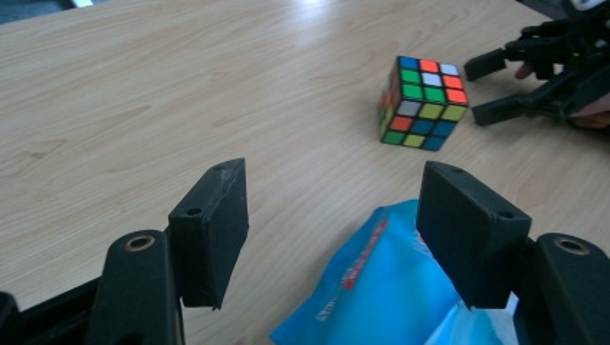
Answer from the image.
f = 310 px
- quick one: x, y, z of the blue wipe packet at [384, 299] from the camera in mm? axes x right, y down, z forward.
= (36, 58, 142)
